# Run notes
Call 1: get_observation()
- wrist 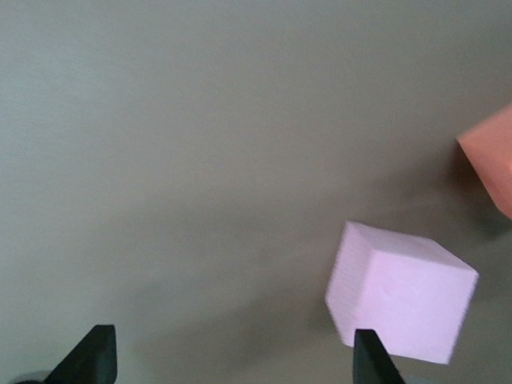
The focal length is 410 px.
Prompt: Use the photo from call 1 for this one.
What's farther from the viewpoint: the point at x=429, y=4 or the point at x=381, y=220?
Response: The point at x=381, y=220

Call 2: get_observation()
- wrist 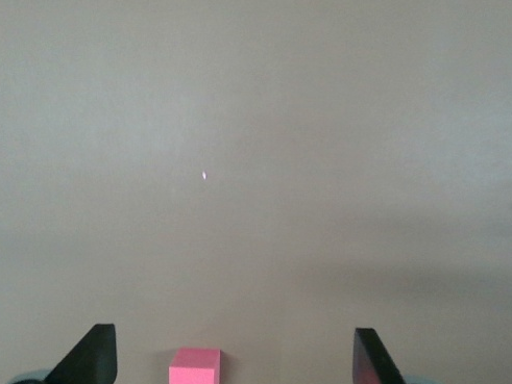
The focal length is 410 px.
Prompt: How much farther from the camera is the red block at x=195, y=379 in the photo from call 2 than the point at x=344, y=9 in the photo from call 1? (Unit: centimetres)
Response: 29.5 cm

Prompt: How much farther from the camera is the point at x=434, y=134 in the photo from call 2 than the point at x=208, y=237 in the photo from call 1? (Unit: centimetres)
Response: 27.0 cm

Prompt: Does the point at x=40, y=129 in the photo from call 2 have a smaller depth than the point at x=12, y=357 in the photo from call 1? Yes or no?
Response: No

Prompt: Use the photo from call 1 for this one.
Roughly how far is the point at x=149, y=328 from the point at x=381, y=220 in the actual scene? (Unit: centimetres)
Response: 19.2 cm

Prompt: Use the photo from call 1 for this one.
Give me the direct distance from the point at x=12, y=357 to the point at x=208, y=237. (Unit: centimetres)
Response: 20.1 cm

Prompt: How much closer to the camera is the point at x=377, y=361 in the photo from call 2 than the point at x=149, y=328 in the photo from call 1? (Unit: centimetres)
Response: 18.7 cm

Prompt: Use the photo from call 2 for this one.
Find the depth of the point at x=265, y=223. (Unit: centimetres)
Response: 56.8 cm

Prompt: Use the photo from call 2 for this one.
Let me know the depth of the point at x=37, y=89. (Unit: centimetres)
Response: 56.1 cm

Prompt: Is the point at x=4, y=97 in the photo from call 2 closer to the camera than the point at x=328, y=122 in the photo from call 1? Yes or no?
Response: No

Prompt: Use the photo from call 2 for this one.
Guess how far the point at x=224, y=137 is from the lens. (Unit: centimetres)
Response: 56.0 cm

